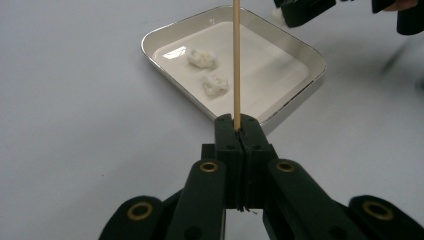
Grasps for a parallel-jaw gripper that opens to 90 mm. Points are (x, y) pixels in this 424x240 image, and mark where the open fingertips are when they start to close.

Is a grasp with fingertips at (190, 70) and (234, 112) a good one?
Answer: No

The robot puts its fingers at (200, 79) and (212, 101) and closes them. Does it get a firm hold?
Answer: Yes

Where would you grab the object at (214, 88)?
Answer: [[192, 84], [237, 91]]

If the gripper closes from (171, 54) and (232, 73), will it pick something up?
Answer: Yes

